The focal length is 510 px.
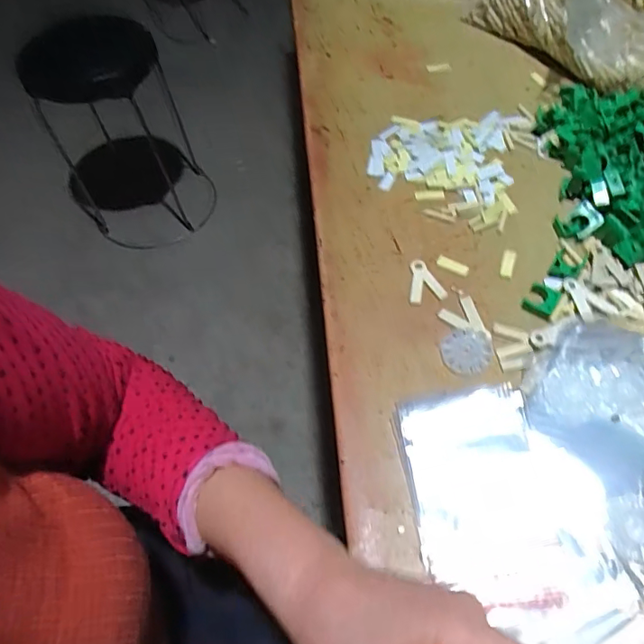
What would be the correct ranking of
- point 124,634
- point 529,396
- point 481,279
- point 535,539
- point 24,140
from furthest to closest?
point 24,140 > point 481,279 > point 529,396 > point 535,539 > point 124,634

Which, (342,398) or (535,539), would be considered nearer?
(535,539)

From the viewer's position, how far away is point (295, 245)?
1.414 m

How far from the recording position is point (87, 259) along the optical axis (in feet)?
4.824

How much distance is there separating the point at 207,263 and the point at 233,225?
5.27 inches

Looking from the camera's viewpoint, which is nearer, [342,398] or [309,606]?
[309,606]

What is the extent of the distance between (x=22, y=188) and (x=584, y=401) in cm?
147.0

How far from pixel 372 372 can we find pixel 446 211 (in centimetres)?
18.3

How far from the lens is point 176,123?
4.876 feet

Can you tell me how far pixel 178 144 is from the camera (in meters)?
1.566

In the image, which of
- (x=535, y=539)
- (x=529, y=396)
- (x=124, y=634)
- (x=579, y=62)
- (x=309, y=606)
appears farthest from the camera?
(x=579, y=62)

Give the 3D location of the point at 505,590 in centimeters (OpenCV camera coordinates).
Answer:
(10.8, 15.8, 28.5)

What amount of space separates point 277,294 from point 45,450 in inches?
44.24

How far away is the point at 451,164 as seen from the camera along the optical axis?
493 millimetres

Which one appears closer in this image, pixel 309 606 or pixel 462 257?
pixel 309 606

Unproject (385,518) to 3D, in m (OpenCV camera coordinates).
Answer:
(0.042, 0.128, 0.324)

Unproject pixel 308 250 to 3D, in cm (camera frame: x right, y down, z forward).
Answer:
(-3.1, -18.8, 135.1)

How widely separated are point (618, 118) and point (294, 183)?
1046 millimetres

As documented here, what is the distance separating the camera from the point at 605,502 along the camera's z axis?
31.0 cm

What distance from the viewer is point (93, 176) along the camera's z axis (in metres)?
1.448

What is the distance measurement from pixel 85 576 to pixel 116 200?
1363 mm

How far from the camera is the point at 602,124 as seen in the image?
478 millimetres

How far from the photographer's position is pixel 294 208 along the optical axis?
4.684ft
